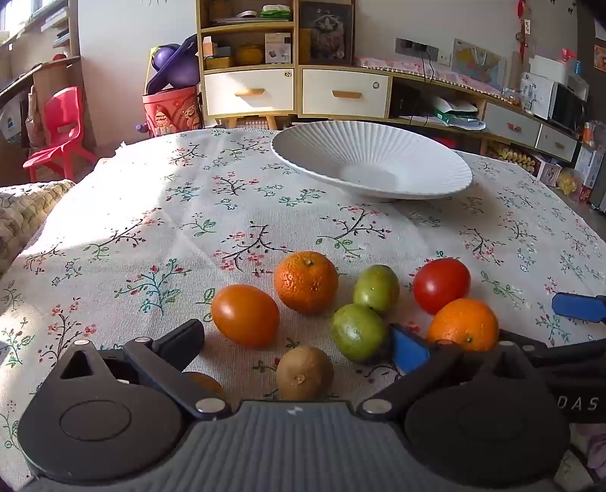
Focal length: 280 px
Guess how far the table at pixel (152,212) is from the lens. Reply in plain English.
=> Somewhere near 0.236m.
How far does the kiwi at pixel (304,373) lie from the point of view of this shot? Reply in plain English.
=> Approximately 0.110m.
Please report the distance between the lens and the spot at (397,206). Reply in plain English.
=> Somewhere near 0.251m.
